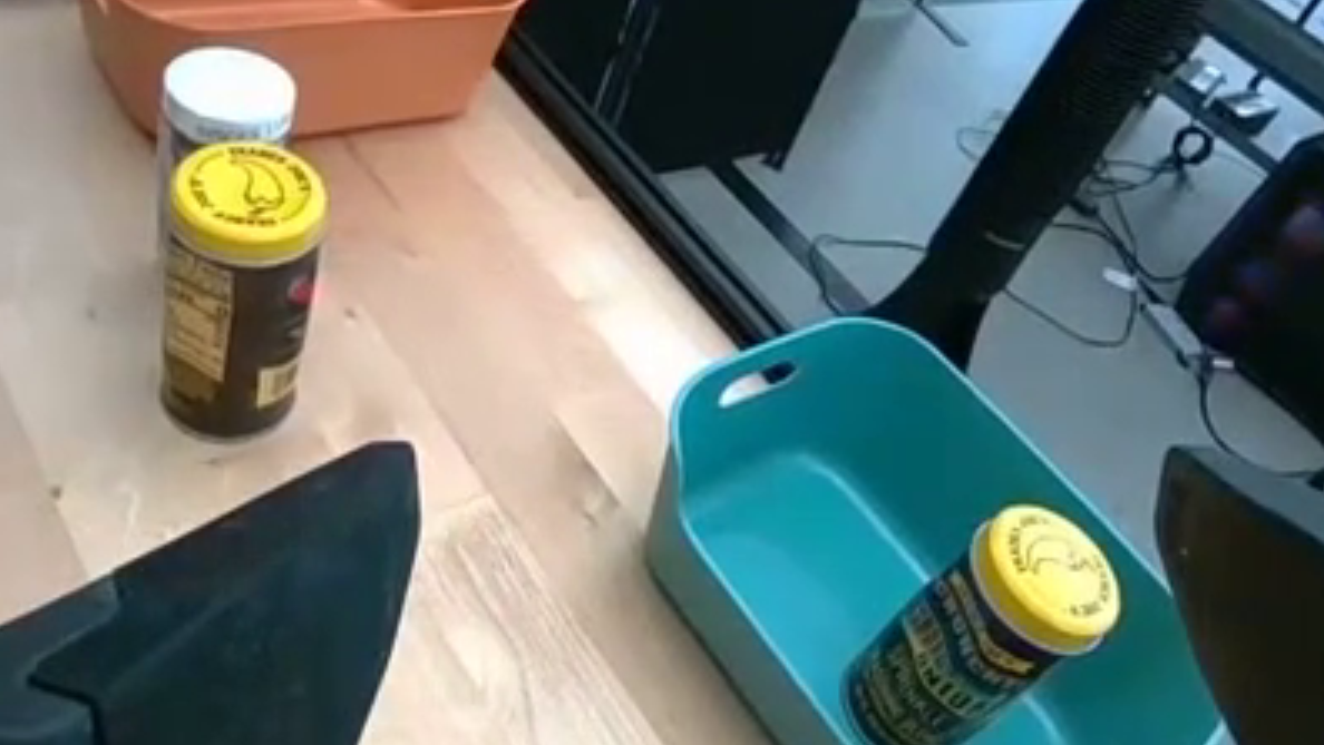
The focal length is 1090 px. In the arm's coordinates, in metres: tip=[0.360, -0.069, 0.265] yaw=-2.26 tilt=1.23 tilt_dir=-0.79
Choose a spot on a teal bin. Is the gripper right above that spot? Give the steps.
Teal bin: at (847, 459)
Going straight down, the gripper lands: below the image
Error right in the image ≈ 0.134 m
Error up in the image ≈ 0.251 m
Image right, in the arm's axes = (cos(yaw), sin(yaw)) = (cos(-2.26), sin(-2.26)) = (-0.636, -0.772)
Image up, in the arm's axes = (-sin(yaw), cos(yaw)) = (0.772, -0.636)
Move = error right × image right + error up × image up = 0.134 × (-0.636, -0.772) + 0.251 × (0.772, -0.636) = (0.109, -0.263) m
Goal = tip + move = (0.360, -0.069) + (0.109, -0.263) = (0.469, -0.332) m
Length of the move = √(0.109² + (-0.263)²) = 0.285 m
Lined up (within 0.02 m)? 0.285 ≥ 0.02, so no
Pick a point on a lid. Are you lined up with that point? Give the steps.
Lid: at (252, 202)
Going straight down, the gripper lands: below the image
Error right in the image ≈ -0.116 m
Error up in the image ≈ 0.214 m
Image right, in the arm's axes = (cos(yaw), sin(yaw)) = (cos(-2.26), sin(-2.26)) = (-0.636, -0.772)
Image up, in the arm's axes = (-sin(yaw), cos(yaw)) = (0.772, -0.636)
Move = error right × image right + error up × image up = -0.116 × (-0.636, -0.772) + 0.214 × (0.772, -0.636) = (0.239, -0.047) m
Goal = tip + move = (0.360, -0.069) + (0.239, -0.047) = (0.599, -0.116) m
Length of the move = √(0.239² + (-0.047)²) = 0.244 m
Lined up (within 0.02 m)? 0.244 ≥ 0.02, so no
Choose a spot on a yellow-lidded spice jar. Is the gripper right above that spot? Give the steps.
Yellow-lidded spice jar: at (1018, 609)
Going straight down, the gripper lands: below the image
Error right in the image ≈ 0.144 m
Error up in the image ≈ 0.121 m
Image right, in the arm's axes = (cos(yaw), sin(yaw)) = (cos(-2.26), sin(-2.26)) = (-0.636, -0.772)
Image up, in the arm's axes = (-sin(yaw), cos(yaw)) = (0.772, -0.636)
Move = error right × image right + error up × image up = 0.144 × (-0.636, -0.772) + 0.121 × (0.772, -0.636) = (0.002, -0.188) m
Goal = tip + move = (0.360, -0.069) + (0.002, -0.188) = (0.362, -0.257) m
Length of the move = √(0.002² + (-0.188)²) = 0.188 m
Lined up (within 0.02 m)? 0.188 ≥ 0.02, so no
